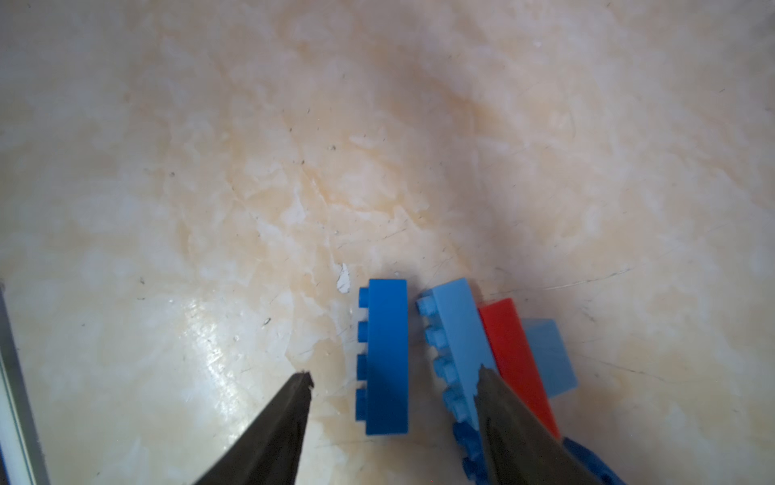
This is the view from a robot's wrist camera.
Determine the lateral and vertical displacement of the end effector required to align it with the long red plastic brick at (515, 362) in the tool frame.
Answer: 6.1 centimeters to the right; 2.2 centimeters down
